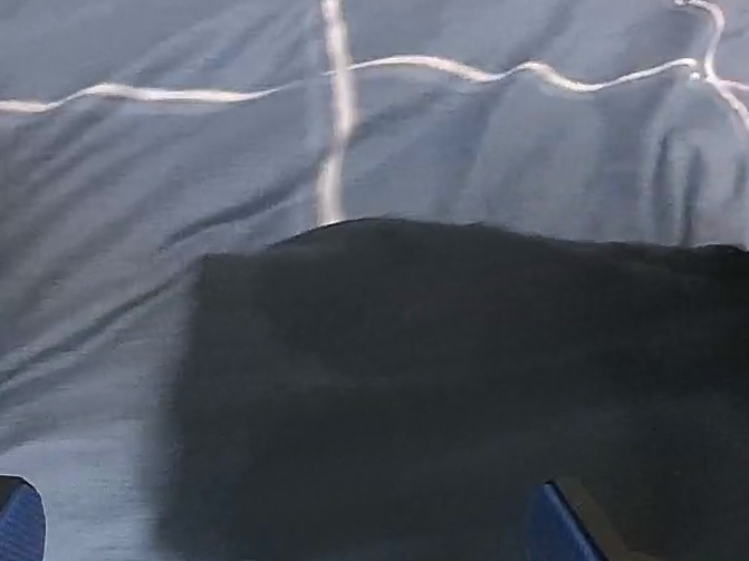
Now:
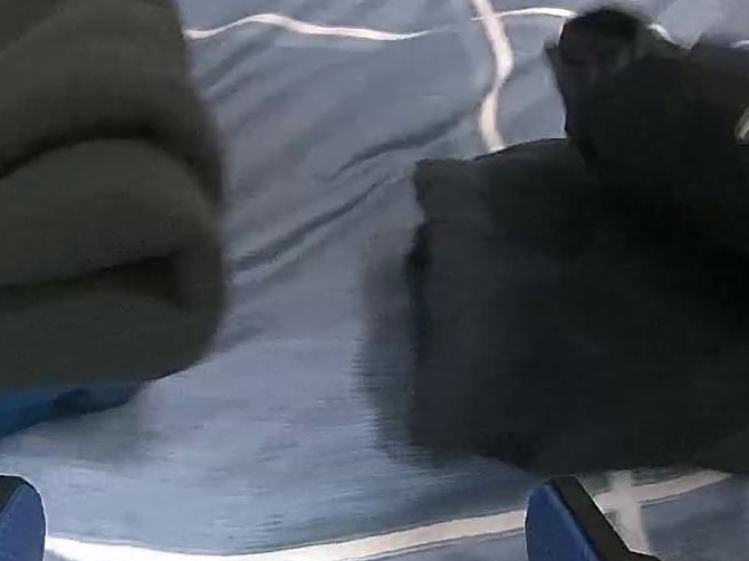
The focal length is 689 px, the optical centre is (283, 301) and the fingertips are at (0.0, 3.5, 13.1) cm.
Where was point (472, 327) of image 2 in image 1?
[229, 435]
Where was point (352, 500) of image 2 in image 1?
out of view
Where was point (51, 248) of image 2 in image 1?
out of view
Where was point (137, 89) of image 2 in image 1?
out of view
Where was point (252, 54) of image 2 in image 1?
[94, 124]
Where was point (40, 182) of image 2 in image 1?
out of view
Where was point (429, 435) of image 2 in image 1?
[184, 543]
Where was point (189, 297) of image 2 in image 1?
out of view
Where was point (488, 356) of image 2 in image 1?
[241, 465]
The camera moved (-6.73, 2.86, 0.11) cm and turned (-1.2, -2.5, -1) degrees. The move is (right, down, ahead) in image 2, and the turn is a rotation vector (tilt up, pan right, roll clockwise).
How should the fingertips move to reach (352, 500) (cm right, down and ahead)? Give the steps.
Match in image 1: out of view, so can't triangulate
Depth by eye ≈ 19.6 cm
Right of the camera = (x − centre x) × depth ÷ focal length = (352 − 283) × 19.6 ÷ 689 = 2.0 cm
Down from the camera = (y − centre y) × depth ÷ focal length = (500 − 301) × 19.6 ÷ 689 = 5.7 cm
From the fingertips = (right, down, depth) − fingertips = (2.0, 5.7, 19.6) − (0.0, 3.5, 13.1) = (2.0, 2.2, 6.5) cm
Between the fingers? no
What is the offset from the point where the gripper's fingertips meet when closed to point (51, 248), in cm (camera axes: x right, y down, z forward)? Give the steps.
Match in image 1: out of view, so can't triangulate
Depth by eye ≈ 13.2 cm
Right of the camera ≈ -4.6 cm
Down from the camera ≈ -1.1 cm
From the fingertips = (right, down, depth) − fingertips = (-4.6, -1.1, 13.2) − (0.0, 3.5, 13.1) = (-4.6, -4.6, 0.1) cm
Between the fingers? no
